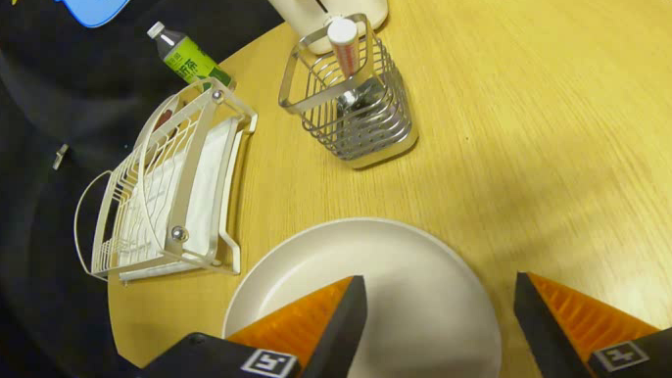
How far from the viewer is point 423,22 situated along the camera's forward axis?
32.8cm

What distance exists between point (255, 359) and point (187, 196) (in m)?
0.24

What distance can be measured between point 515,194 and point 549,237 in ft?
0.13

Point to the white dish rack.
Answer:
(172,194)

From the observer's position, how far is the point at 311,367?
84 millimetres

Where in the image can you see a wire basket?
[353, 104]

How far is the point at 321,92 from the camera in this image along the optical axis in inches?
7.82

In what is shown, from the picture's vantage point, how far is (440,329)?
0.17 m

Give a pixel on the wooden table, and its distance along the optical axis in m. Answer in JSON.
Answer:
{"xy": [609, 125], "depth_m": 0.156}

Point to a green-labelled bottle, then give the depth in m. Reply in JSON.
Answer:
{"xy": [186, 55], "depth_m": 0.450}

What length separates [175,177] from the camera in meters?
0.48

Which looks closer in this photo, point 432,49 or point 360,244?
point 360,244

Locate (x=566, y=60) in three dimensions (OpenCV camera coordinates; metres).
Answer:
(0.185, -0.124, 0.195)

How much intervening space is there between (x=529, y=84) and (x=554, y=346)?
22.5cm

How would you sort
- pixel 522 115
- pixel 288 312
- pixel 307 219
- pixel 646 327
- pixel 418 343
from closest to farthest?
pixel 646 327 → pixel 288 312 → pixel 418 343 → pixel 522 115 → pixel 307 219

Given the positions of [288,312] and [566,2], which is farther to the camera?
[566,2]

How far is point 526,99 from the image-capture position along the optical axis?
0.20 metres

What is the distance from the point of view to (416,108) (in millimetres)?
267

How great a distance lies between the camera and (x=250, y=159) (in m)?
0.38

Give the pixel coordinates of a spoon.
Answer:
(347,49)

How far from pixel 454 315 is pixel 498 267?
4.3 centimetres

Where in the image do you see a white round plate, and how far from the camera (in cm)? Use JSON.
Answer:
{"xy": [412, 320], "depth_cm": 18.5}

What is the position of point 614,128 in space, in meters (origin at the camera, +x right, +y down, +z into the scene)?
(0.185, -0.044, 0.153)
